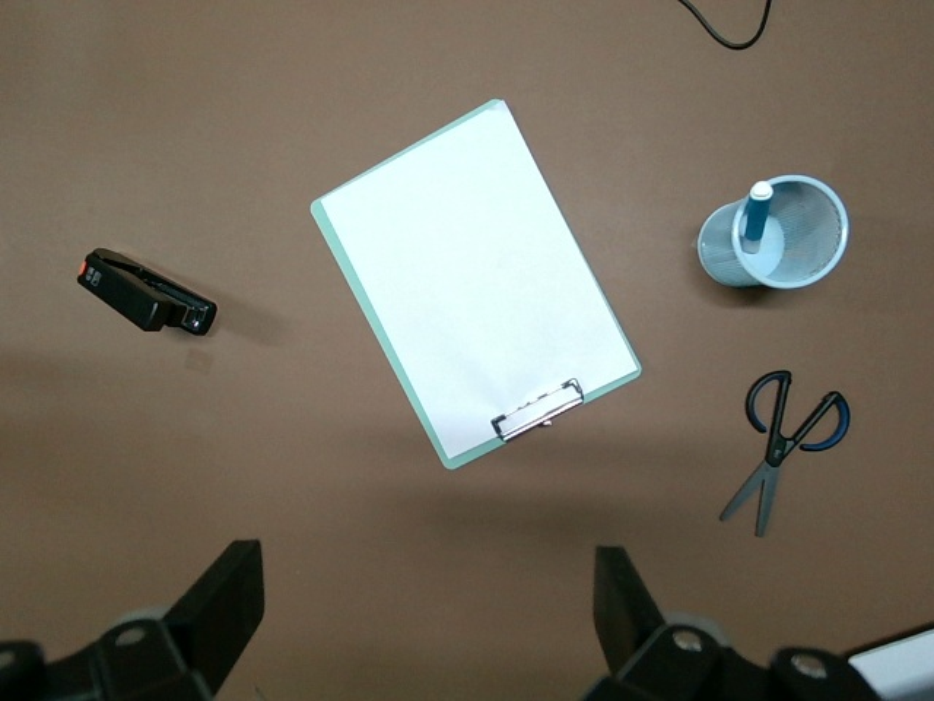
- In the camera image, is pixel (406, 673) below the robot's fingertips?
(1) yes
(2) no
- (1)
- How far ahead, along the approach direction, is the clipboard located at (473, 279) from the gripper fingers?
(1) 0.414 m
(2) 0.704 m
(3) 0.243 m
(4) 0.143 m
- (1)
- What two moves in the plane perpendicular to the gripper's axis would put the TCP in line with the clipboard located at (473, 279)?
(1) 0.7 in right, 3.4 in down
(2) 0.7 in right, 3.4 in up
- (2)
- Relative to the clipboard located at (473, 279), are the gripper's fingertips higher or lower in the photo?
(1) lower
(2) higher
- (1)
